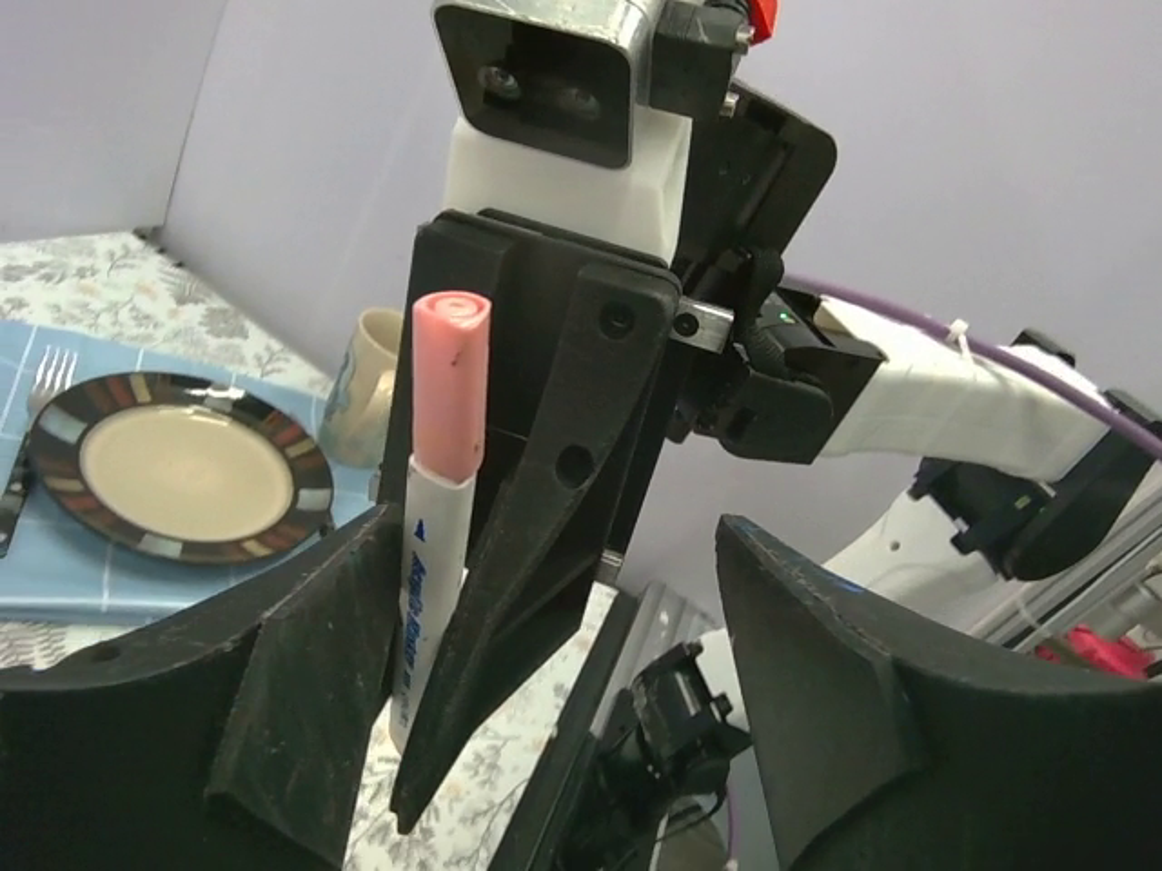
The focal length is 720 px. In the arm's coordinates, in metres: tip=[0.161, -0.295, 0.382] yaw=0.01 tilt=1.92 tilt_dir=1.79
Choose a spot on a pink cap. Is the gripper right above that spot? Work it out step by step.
Pink cap: pixel (449, 318)
Spot straight below the gripper: (548, 544)
Gap right in the image ≈ -0.041 m
Gap up in the image ≈ -0.020 m (measured parallel to the ground, though from here the point appears above the landing spot)
Image right, in the arm's axes = (cos(yaw), sin(yaw)) = (cos(0.01), sin(0.01)) = (1.000, 0.010)
Image up, in the arm's axes = (-sin(yaw), cos(yaw)) = (-0.010, 1.000)
Move = gap right × image right + gap up × image up = -0.041 × (1.000, 0.010) + (-0.020) × (-0.010, 1.000) = (-0.041, -0.020) m
Goal = tip + move = (0.161, -0.295) + (-0.041, -0.020) = (0.120, -0.315) m
Length of the move = √((-0.041)² + (-0.020)²) = 0.046 m
Lined up (within 0.02 m)? 0.046 ≥ 0.02, so no
